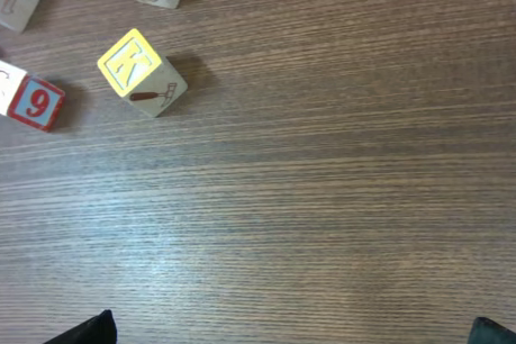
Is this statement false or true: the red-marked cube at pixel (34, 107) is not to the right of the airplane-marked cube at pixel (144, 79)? True.
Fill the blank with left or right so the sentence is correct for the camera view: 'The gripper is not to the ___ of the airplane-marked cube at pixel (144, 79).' Left.
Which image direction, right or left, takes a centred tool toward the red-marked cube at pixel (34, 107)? Left.
